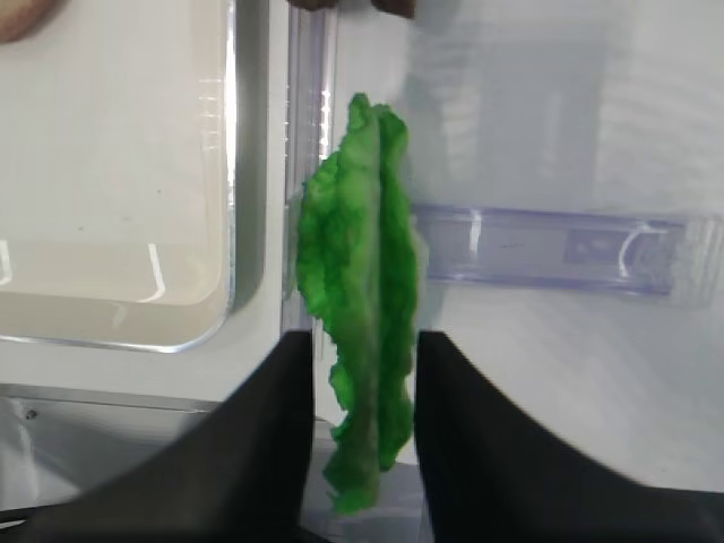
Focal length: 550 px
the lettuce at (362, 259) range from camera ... 12 centimetres.
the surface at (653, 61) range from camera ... 22 centimetres.
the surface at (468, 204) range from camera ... 24 centimetres.
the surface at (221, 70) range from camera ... 22 centimetres.
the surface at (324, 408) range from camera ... 27 centimetres.
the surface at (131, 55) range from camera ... 22 centimetres.
